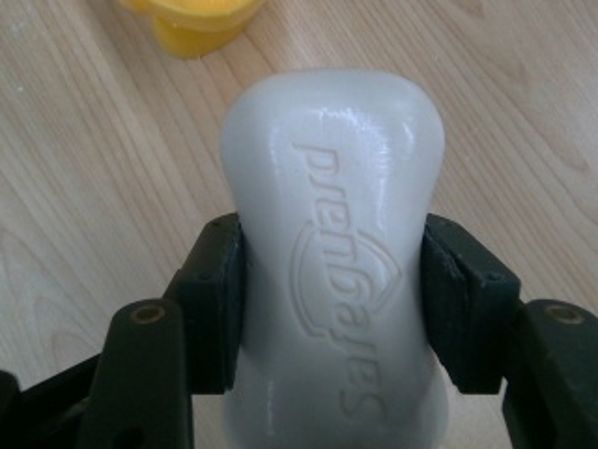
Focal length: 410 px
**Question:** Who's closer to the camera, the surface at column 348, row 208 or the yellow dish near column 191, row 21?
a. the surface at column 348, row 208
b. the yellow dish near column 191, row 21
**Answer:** a. the surface at column 348, row 208

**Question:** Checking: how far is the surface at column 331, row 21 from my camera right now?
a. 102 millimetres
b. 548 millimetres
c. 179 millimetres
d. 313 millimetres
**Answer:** c. 179 millimetres

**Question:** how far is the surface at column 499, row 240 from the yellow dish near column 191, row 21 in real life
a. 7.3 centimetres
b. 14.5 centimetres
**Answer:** b. 14.5 centimetres

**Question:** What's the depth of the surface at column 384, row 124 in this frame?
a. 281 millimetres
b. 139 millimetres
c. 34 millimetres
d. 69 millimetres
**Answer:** d. 69 millimetres

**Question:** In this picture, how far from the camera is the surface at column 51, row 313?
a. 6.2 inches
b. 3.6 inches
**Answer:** a. 6.2 inches

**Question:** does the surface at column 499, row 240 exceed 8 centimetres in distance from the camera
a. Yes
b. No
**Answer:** a. Yes

